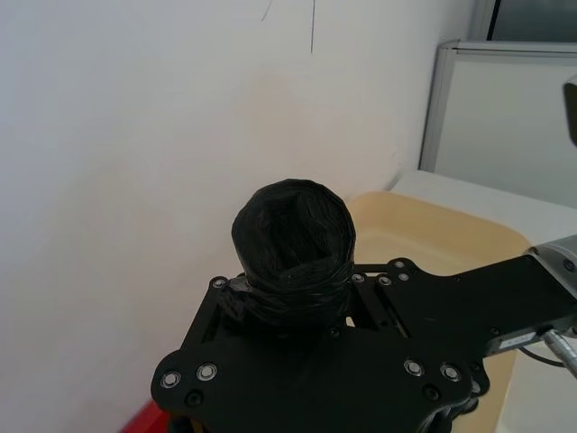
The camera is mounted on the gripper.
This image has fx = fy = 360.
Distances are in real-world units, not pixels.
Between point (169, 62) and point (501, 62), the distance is 26.5 inches.
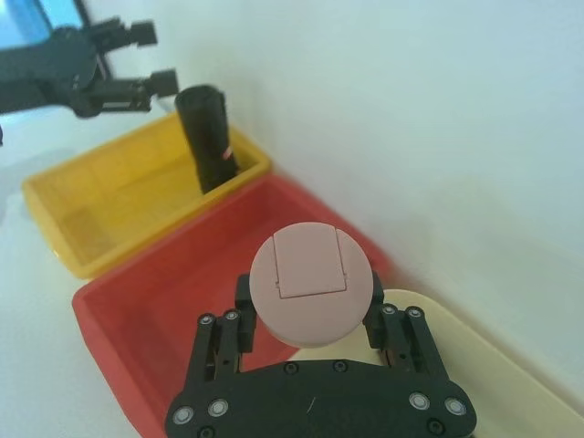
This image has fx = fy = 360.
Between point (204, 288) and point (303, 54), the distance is 10.2 inches.
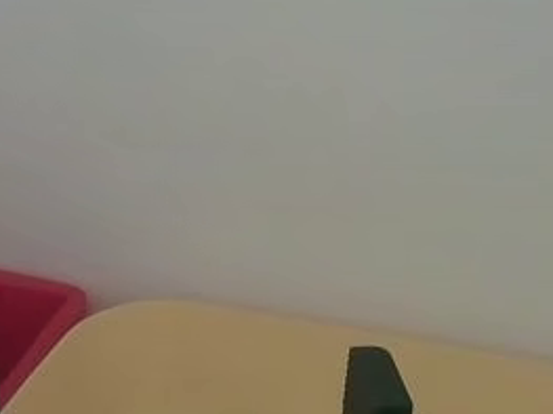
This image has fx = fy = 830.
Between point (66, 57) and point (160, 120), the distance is 2.2 inches.
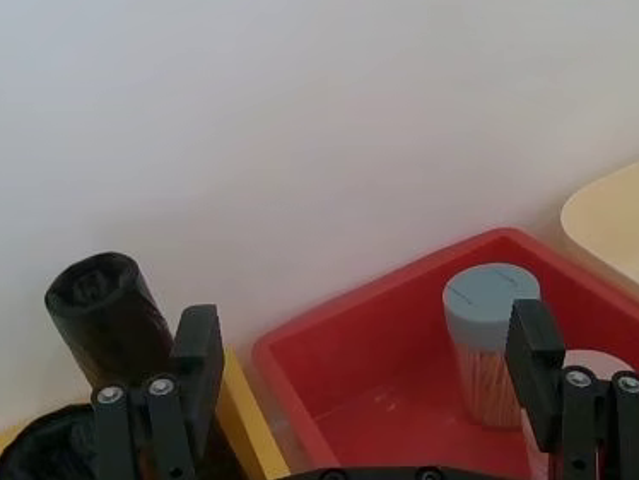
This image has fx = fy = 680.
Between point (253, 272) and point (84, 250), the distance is 3.6 inches.
